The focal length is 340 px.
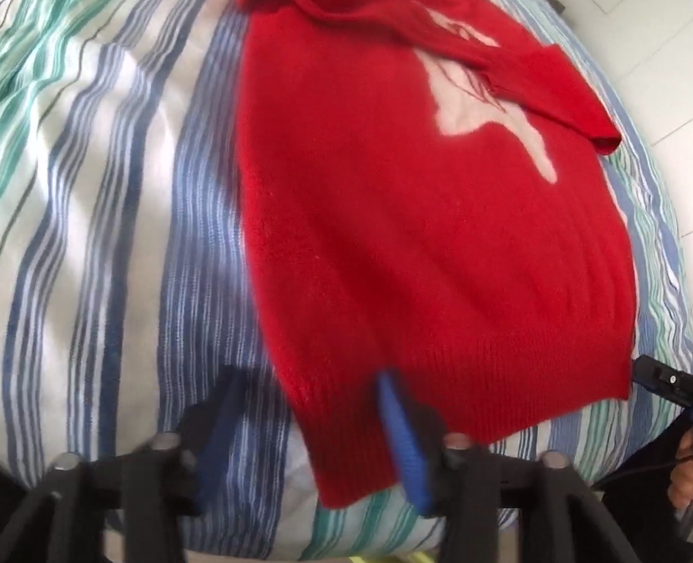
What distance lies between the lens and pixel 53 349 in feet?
0.265

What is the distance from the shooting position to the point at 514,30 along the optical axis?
29.4cm

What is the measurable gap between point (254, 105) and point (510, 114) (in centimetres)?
19.3

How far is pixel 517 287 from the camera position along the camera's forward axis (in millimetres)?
162

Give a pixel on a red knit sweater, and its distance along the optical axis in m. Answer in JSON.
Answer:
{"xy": [425, 225], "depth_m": 0.152}

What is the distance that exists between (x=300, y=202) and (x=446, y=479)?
106mm

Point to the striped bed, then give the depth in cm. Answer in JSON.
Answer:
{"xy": [35, 169], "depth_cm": 8.9}

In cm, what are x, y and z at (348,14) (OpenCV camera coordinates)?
(0.8, -18.0, 17.8)

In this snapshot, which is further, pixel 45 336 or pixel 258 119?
pixel 258 119

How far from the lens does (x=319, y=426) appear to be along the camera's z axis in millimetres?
106

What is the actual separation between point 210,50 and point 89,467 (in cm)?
19.0

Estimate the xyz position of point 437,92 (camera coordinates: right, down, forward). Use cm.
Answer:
(6.1, -12.0, 18.9)

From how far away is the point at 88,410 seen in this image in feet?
0.266

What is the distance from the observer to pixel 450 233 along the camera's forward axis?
155 millimetres

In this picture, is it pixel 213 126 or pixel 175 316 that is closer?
pixel 175 316

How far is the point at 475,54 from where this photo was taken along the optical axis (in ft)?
0.734

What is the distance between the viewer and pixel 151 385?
93 millimetres

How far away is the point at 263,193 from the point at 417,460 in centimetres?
10.2
